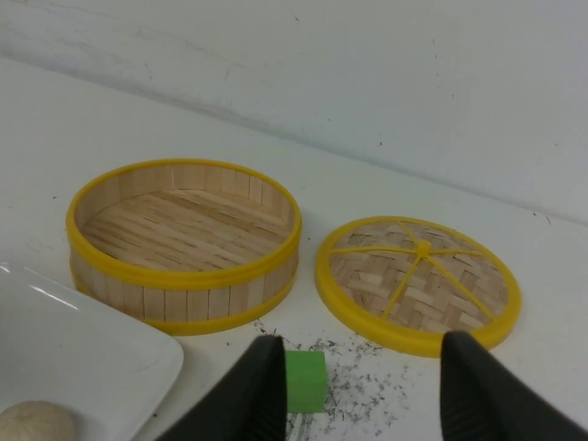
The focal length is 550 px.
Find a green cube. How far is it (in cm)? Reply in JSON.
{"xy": [305, 380], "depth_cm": 43.1}
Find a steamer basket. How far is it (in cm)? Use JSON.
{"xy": [180, 245], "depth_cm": 56.5}
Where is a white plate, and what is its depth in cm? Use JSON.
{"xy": [57, 342], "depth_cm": 46.4}
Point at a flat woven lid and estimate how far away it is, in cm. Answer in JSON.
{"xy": [419, 282], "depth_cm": 55.8}
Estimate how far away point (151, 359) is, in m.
0.453
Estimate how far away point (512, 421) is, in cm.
8.0
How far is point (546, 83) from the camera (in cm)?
69.9
